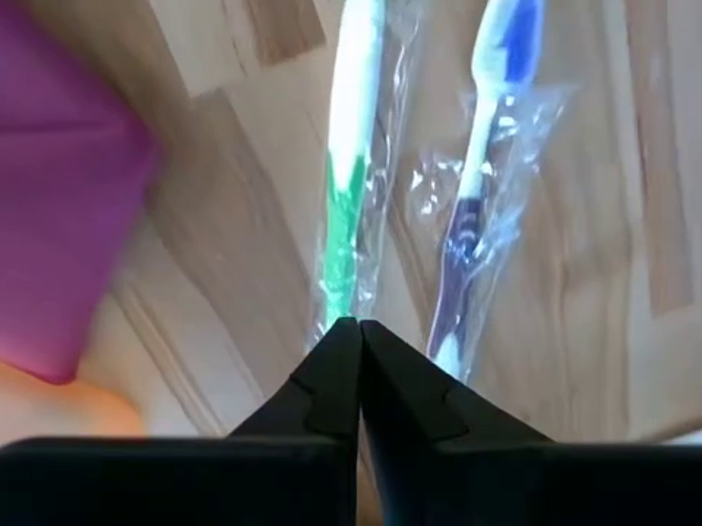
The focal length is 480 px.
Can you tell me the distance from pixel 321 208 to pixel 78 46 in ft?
0.294

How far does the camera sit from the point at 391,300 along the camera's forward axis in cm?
18.1

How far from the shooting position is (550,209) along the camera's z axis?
175 mm

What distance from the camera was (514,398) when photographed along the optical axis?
0.675 ft

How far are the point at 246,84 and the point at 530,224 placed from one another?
11.0 cm

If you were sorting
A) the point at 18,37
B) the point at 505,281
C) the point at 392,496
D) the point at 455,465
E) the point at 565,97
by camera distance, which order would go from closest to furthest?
the point at 455,465
the point at 392,496
the point at 18,37
the point at 565,97
the point at 505,281

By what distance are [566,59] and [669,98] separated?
0.130 feet

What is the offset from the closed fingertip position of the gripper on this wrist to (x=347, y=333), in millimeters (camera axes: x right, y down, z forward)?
(-3, -5, -13)

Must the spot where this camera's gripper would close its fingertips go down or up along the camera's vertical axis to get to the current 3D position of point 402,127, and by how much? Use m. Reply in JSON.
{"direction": "up", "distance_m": 0.064}

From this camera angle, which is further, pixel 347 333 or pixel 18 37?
pixel 18 37

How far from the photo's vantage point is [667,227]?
0.603 ft

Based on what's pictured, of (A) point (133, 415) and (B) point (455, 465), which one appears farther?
(A) point (133, 415)

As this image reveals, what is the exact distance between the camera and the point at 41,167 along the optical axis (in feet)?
0.436

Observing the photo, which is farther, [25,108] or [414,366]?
[25,108]

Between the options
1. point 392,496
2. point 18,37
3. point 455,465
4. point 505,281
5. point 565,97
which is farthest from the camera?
point 505,281

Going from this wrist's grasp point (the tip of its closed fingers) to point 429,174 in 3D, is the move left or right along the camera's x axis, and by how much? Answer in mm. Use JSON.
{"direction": "right", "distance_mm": 25}

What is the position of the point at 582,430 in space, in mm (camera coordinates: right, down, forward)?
(103, 75, 217)

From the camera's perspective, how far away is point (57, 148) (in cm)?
13.4

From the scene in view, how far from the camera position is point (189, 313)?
0.173 m

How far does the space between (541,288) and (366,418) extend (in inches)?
4.71

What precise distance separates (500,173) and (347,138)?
55 mm

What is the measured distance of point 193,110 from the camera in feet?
0.482

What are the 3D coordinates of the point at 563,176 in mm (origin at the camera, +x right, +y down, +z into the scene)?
(74, -30, 171)

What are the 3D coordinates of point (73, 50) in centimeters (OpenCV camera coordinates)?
(-8.3, -6.4, 13.6)

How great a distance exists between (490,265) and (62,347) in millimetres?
156

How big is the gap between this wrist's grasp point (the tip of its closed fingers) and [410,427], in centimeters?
4.3

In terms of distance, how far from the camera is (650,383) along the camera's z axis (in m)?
0.211
